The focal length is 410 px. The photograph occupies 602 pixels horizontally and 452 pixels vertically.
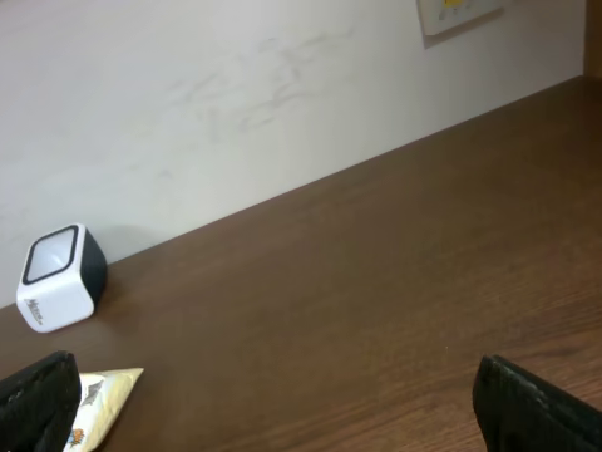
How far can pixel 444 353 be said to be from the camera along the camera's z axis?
0.988 ft

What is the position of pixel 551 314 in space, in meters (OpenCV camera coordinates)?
(0.179, 0.063, 0.302)

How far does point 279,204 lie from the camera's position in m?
0.617

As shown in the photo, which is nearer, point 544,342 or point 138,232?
point 544,342

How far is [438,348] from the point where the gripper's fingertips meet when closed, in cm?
24.3

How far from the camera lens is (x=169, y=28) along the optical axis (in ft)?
1.689

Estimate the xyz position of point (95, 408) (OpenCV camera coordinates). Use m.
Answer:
(-0.157, 0.140, 0.300)

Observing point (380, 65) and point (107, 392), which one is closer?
point (107, 392)

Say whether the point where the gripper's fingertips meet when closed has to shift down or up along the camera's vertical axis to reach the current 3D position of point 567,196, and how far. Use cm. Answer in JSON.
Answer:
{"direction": "up", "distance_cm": 6.4}

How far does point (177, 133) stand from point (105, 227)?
18.6 centimetres

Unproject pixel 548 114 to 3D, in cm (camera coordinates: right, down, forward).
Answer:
(34.5, -15.5, 58.7)

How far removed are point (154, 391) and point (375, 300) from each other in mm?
214

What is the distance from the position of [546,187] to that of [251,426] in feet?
1.231

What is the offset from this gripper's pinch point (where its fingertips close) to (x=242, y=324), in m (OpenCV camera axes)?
(-0.052, 0.063, 0.305)

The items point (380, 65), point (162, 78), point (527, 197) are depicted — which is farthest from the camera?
point (380, 65)

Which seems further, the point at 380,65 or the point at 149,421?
the point at 380,65

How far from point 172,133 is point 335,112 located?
241 mm

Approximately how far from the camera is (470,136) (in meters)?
0.607

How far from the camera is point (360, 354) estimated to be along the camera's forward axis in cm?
32.3

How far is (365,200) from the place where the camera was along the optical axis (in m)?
0.541

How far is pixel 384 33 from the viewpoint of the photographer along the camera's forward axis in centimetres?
57.9

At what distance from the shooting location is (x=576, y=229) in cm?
37.0

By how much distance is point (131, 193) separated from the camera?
594 millimetres

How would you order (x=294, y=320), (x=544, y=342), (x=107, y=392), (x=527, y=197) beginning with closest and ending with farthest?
(x=544, y=342), (x=107, y=392), (x=294, y=320), (x=527, y=197)

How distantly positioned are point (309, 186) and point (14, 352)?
0.460 metres

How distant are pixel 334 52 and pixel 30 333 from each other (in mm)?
564

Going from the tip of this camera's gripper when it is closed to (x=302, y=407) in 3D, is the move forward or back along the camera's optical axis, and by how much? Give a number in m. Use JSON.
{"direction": "forward", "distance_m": 0.203}
